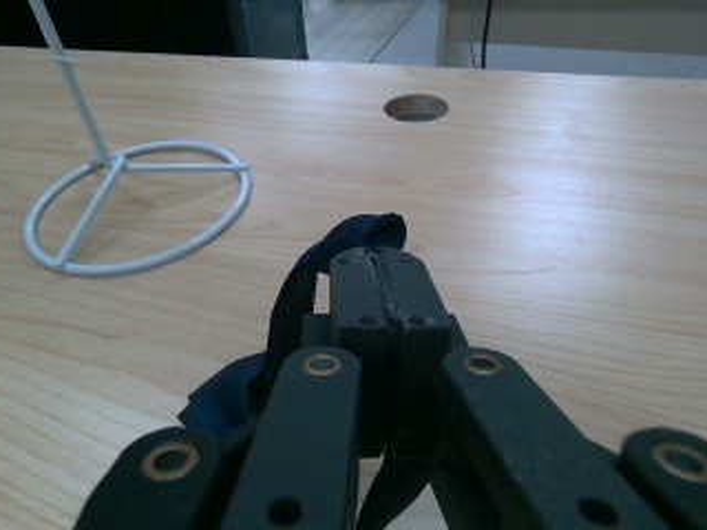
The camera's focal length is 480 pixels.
Input: So how far away from us is pixel x=412, y=365 in this picture? In cm, please. Number only.
Output: 7.9
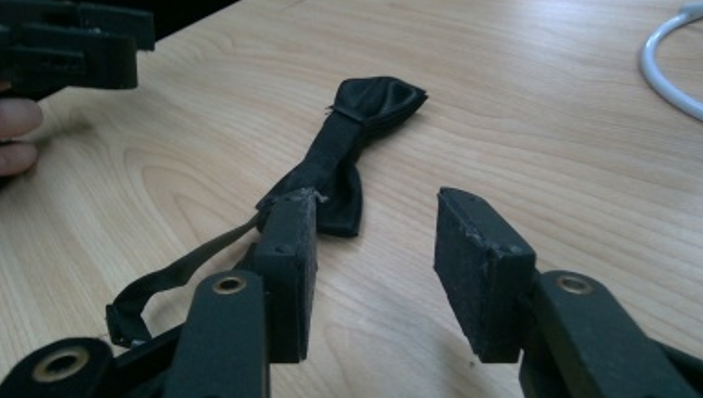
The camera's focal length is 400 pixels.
Input: So how far away from us is pixel x=156, y=218 in this picture? In cm, please. Number only.
Output: 18.5
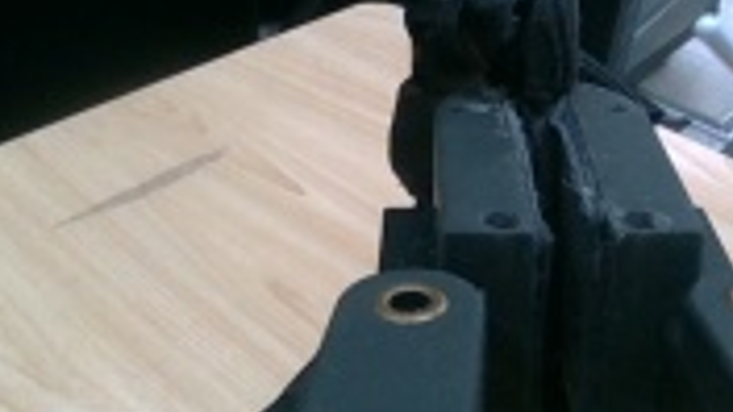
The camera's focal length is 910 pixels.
Input: So how far away from us is pixel x=514, y=118 in this picture? In cm, please. Number only.
Output: 10.1
